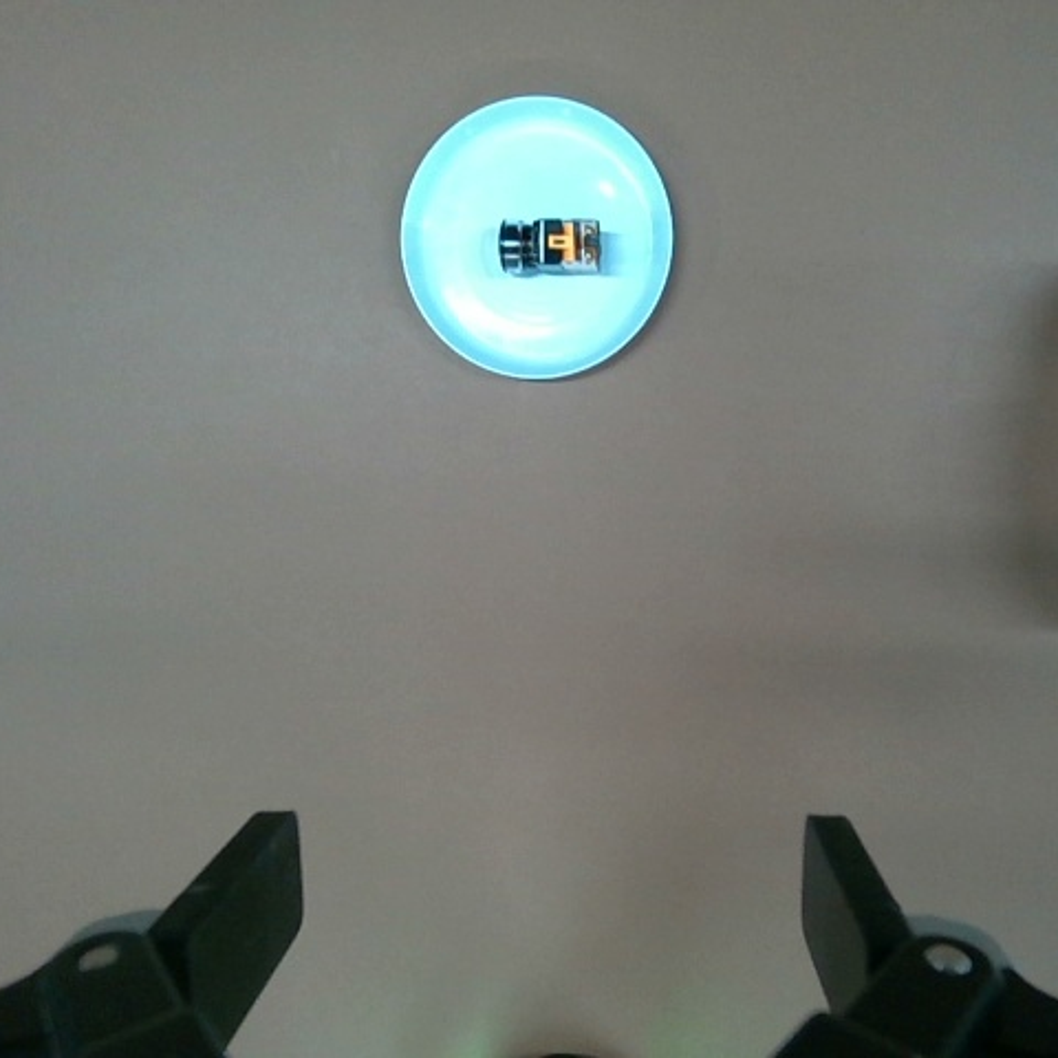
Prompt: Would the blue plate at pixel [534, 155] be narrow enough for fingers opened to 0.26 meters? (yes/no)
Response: yes

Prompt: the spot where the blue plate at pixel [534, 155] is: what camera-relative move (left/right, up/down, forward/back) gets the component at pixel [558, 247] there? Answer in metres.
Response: 0.018 to the left, 0.071 up, 0.021 forward

